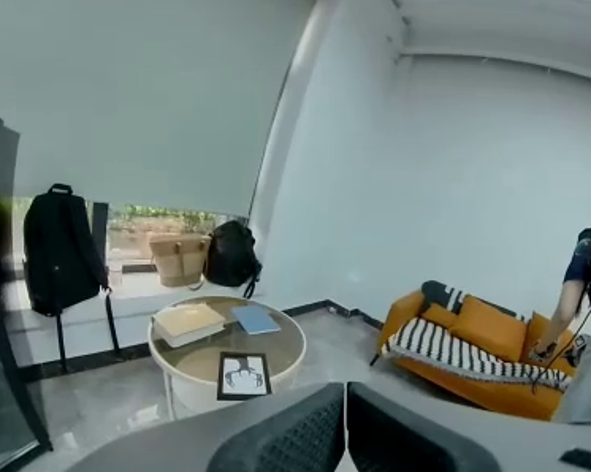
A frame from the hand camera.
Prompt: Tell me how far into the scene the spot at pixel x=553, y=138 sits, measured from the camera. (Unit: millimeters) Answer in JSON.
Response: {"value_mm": 1226}

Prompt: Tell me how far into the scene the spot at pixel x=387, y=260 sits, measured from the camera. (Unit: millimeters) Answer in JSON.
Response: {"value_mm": 2182}

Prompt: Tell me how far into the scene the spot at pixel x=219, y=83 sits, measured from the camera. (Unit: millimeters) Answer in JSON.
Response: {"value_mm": 1364}

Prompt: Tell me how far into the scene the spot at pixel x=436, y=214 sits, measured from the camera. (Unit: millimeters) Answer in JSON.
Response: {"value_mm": 1889}

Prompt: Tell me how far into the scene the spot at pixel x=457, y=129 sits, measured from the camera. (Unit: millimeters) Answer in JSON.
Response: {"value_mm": 1776}

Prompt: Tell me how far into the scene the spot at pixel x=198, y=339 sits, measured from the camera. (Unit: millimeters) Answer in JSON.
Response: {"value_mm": 841}

